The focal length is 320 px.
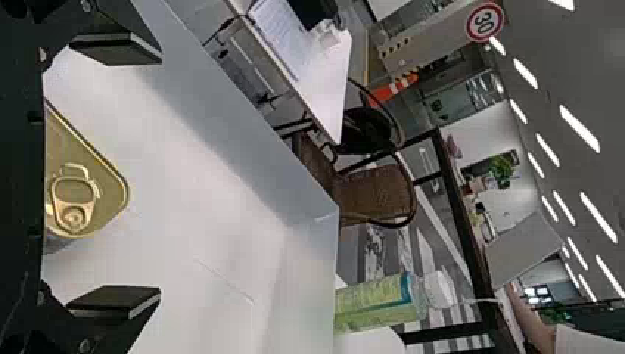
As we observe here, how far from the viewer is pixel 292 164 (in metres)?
0.381

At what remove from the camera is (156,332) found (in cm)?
24.8

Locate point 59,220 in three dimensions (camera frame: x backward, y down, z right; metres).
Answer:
(-0.178, 0.025, -0.143)

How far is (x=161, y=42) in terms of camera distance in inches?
11.39

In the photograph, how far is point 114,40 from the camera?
0.418ft

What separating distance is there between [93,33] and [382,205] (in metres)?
1.560

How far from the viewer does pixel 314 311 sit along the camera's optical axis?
322 mm

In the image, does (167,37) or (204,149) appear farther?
(204,149)

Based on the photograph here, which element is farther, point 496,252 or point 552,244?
point 496,252

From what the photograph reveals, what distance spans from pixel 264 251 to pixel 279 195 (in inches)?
2.84

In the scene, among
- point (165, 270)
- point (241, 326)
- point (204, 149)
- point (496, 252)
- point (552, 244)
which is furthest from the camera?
point (496, 252)

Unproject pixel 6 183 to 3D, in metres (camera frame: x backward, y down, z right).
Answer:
(-0.070, 0.002, -0.068)

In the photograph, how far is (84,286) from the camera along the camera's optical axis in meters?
0.219

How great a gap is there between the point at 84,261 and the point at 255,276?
174 millimetres

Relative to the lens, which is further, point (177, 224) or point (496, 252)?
point (496, 252)

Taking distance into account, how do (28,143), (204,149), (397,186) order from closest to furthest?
(28,143), (204,149), (397,186)

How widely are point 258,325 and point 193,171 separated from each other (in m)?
0.176

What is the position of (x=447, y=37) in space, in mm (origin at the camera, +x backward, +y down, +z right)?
(-6361, -2777, 2698)

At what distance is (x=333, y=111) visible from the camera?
117.4 cm

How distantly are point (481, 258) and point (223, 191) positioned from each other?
3.757 ft

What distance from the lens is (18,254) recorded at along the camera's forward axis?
2.87 inches

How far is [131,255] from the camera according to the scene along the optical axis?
10.00 inches

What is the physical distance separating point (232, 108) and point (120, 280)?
0.191 meters
